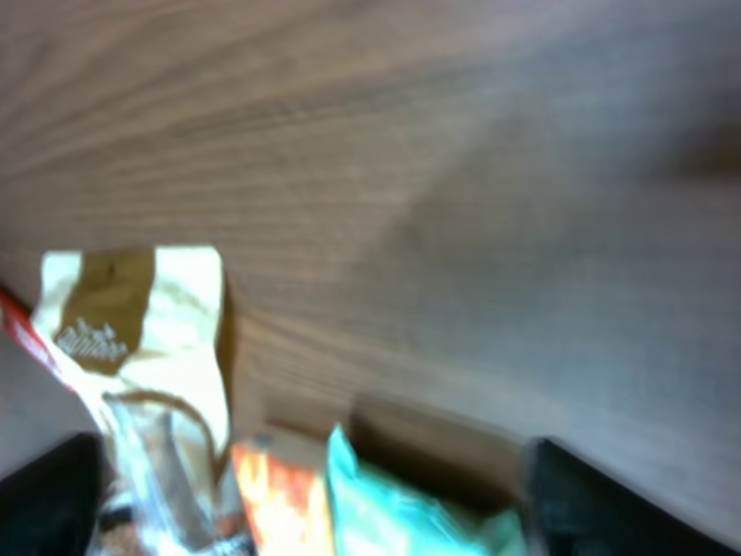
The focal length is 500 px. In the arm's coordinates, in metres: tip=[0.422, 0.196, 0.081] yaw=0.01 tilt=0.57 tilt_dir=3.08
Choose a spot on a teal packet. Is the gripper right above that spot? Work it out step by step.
Teal packet: pixel (392, 522)
Where the gripper would land: (464, 299)
Offset right in the image ≈ -0.008 m
Offset up in the image ≈ -0.078 m
Image right, in the arm's axes = (cos(yaw), sin(yaw)) = (cos(0.01), sin(0.01)) = (1.000, 0.010)
Image up, in the arm's axes = (-sin(yaw), cos(yaw)) = (-0.010, 1.000)
Move = offset right × image right + offset up × image up = -0.008 × (1.000, 0.010) + (-0.078) × (-0.010, 1.000) = (-0.007, -0.078) m
Goal = tip + move = (0.422, 0.196) + (-0.007, -0.078) = (0.415, 0.118) m
Length of the move = √((-0.007)² + (-0.078)²) = 0.078 m
Lined up (within 0.02 m)? 0.078 ≥ 0.02, so no
